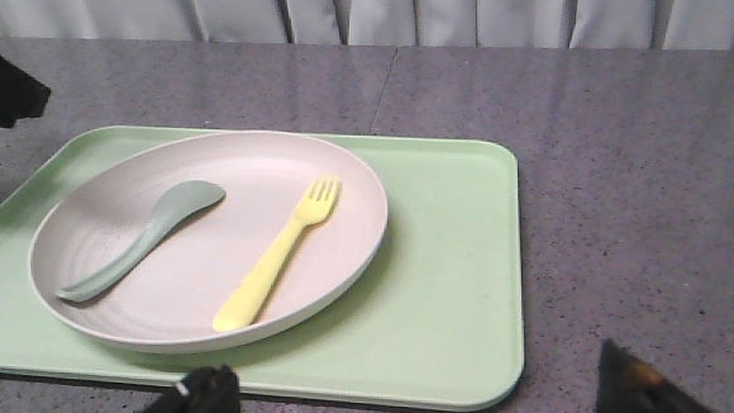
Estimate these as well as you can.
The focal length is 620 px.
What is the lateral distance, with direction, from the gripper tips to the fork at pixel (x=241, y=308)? 98 mm left
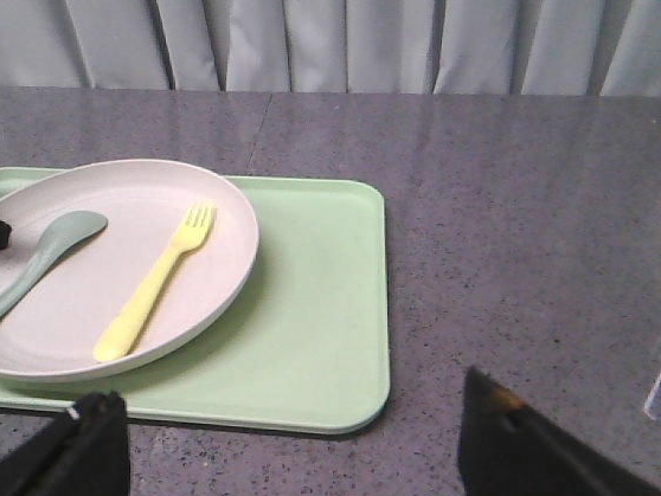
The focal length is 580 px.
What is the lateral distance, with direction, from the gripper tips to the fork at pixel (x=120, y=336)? 104 mm left
